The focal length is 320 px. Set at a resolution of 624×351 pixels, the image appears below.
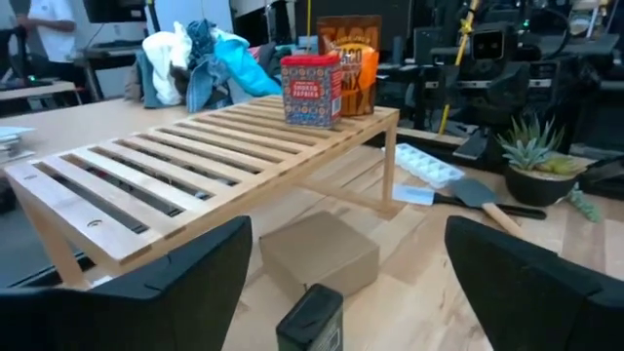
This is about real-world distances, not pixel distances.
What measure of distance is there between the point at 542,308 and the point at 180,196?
256mm

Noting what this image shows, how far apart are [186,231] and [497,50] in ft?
1.601

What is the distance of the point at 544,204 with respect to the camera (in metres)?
0.521

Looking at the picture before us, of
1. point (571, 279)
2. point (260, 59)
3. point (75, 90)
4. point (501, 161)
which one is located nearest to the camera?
point (571, 279)

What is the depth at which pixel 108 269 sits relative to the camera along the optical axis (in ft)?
0.653

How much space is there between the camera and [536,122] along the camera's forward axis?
0.545 meters

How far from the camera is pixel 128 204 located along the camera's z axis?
0.247 metres

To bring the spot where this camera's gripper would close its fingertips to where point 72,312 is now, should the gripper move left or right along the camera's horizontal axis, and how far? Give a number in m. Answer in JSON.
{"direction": "left", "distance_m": 0.041}

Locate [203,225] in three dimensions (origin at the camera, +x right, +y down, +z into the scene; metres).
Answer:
(-0.086, 0.036, 0.243)

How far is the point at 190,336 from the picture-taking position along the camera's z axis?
0.068 m

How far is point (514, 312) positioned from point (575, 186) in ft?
2.043

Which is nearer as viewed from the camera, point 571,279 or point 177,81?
point 571,279

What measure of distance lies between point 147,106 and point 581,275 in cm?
172.3

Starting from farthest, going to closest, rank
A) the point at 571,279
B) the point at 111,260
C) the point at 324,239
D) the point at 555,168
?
1. the point at 555,168
2. the point at 324,239
3. the point at 111,260
4. the point at 571,279

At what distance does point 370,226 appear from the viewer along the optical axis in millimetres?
509

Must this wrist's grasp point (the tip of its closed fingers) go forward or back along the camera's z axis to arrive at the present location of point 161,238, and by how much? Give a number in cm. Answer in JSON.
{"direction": "forward", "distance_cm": 10.5}

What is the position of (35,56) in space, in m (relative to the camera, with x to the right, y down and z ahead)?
(-2.580, -1.141, 2.884)

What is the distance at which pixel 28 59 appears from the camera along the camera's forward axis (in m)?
2.850

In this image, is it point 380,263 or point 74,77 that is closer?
point 380,263

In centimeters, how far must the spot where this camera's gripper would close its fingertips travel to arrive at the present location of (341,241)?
28.7

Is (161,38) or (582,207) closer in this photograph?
(582,207)

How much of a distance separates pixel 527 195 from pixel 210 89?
1.289 metres

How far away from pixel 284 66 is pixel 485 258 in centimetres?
34.1

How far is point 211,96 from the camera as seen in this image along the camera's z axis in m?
1.423

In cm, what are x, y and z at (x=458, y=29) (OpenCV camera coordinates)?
(50.3, -52.5, 109.6)

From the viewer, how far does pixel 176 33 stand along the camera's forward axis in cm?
150.4

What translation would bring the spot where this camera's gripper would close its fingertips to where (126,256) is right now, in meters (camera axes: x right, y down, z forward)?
(-0.126, 0.028, 0.082)
